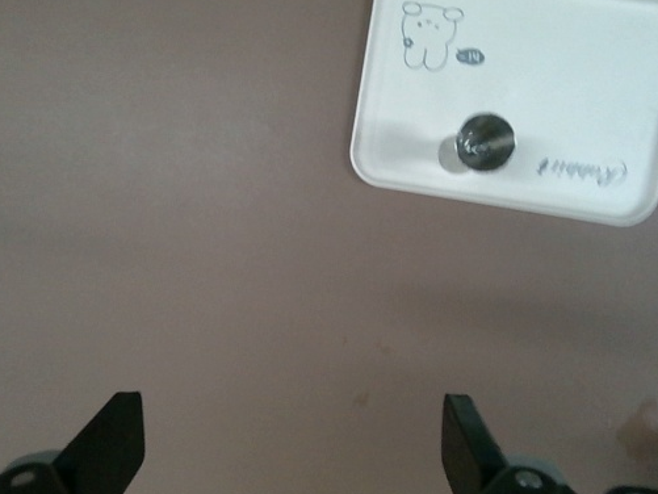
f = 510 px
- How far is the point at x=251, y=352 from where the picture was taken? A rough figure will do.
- 55 cm.
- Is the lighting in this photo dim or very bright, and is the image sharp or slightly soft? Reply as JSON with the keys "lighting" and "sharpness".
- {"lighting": "dim", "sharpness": "slightly soft"}
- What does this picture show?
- A view down past two black gripper fingers onto a plain brownish surface, with a white tray at the upper right that has a bear-like drawing on it and a small shiny metal object resting on it.
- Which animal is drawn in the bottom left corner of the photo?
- None there; the bear-like drawing is near the top.
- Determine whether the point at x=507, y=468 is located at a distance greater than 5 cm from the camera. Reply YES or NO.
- YES.
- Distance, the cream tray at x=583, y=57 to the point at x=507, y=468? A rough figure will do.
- 49 cm.
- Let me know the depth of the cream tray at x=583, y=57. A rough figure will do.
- 49 cm.
